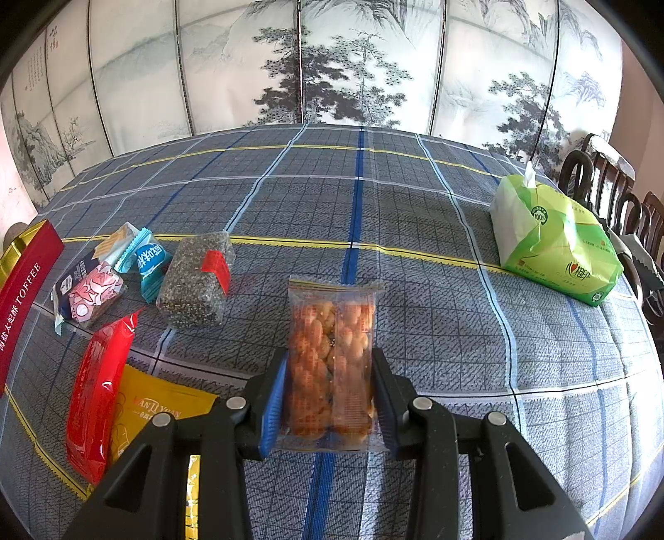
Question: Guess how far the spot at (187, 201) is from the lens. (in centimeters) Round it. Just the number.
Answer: 24

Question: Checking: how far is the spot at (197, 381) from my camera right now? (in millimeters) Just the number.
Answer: 117

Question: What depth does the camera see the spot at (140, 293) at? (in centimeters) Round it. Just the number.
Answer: 15

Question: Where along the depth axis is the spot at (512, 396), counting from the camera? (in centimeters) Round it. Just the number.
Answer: 11

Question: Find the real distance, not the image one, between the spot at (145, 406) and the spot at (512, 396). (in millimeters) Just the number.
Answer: 199

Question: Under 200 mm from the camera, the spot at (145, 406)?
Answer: yes

